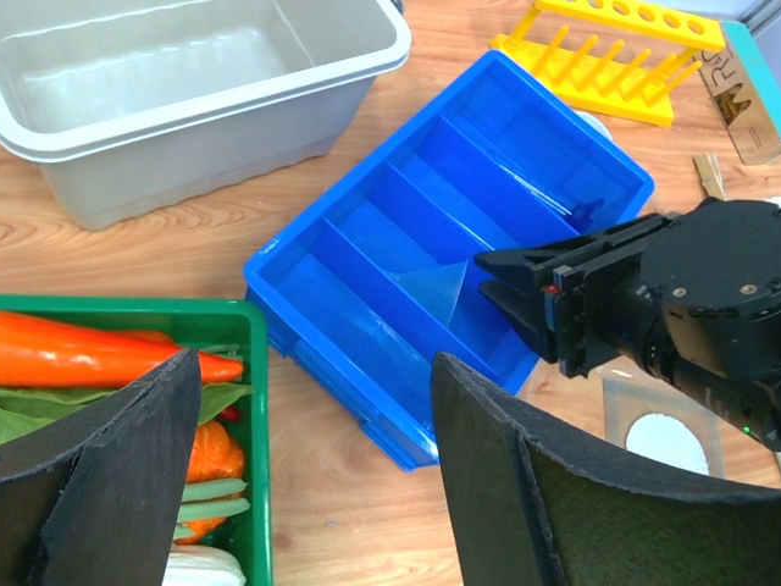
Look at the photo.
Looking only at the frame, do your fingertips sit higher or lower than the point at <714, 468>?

Higher.

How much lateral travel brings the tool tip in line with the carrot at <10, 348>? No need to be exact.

0.18 m to the left.

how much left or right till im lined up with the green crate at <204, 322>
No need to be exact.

0.08 m to the left.

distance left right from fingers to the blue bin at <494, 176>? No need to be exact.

0.16 m to the right.

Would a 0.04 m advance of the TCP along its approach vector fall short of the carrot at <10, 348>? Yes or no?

Yes.

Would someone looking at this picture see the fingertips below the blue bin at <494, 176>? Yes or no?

Yes.

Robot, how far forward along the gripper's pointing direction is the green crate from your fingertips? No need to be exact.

0.14 m.

